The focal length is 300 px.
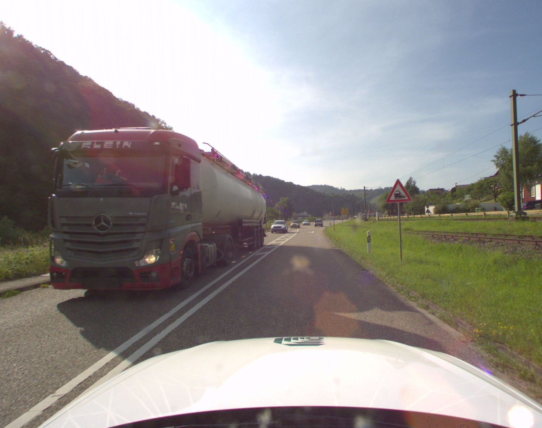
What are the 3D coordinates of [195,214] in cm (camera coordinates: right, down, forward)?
(-185, 2, 774)

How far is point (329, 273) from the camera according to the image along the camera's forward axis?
8673mm

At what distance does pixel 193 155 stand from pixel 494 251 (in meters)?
8.69

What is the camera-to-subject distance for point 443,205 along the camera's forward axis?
205 feet

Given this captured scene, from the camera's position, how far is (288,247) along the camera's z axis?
17752mm

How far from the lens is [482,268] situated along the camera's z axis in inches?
289

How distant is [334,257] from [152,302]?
25.9 ft

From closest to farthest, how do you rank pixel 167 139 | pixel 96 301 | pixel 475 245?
pixel 96 301
pixel 167 139
pixel 475 245

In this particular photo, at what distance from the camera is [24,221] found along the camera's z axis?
82.7m

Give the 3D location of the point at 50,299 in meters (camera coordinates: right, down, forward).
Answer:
(-4.34, 1.67, 6.38)

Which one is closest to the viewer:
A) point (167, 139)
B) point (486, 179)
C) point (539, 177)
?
point (167, 139)

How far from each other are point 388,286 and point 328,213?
51727mm

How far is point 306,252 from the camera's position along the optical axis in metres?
14.6

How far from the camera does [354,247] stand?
13287mm

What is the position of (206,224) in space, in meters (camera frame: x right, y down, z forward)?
(-1.76, 0.31, 8.60)

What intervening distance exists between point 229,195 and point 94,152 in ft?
15.5

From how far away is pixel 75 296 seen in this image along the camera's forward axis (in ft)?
21.6

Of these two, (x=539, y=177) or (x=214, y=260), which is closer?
(x=214, y=260)

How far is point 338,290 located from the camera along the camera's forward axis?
21.1 feet

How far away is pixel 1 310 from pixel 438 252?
1199 centimetres

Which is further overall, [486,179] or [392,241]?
[486,179]

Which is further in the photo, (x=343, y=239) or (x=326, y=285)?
(x=343, y=239)

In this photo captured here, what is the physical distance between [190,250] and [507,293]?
21.3 feet
